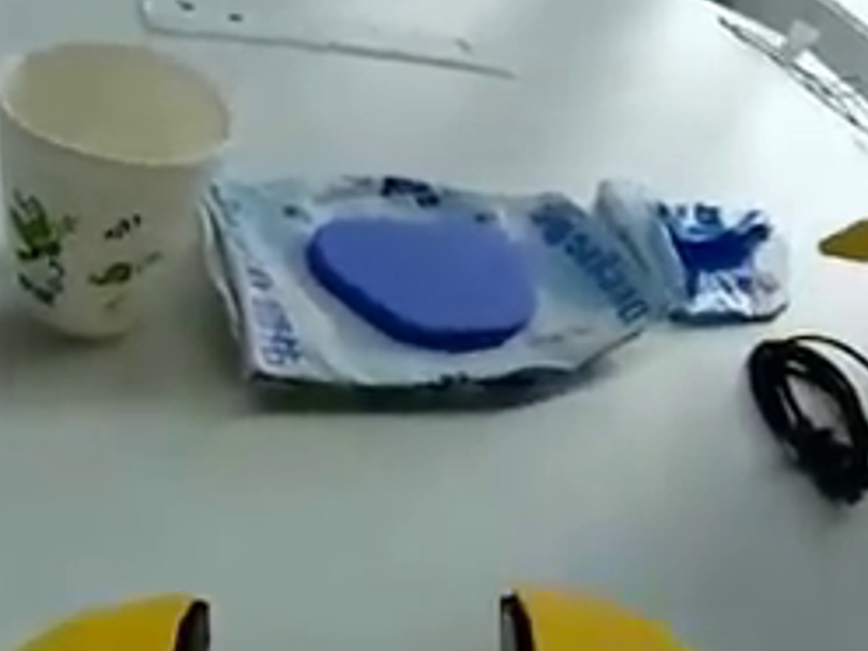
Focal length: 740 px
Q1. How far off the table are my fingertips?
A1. The tips are 3.1 inches up.

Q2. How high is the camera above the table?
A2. The camera is at 7.6 inches.

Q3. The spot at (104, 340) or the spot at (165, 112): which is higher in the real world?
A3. It's the spot at (165, 112).

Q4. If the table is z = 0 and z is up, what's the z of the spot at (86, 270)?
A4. It's 1.3 inches up.

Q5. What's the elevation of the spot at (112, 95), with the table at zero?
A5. Its height is 2.6 inches.

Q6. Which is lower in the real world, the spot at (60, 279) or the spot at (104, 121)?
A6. It's the spot at (60, 279).

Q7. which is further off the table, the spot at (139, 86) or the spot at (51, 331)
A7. The spot at (139, 86) is higher.

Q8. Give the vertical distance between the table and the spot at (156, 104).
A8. It's 2.6 inches up.

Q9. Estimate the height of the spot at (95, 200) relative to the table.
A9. It's 2.5 inches up.

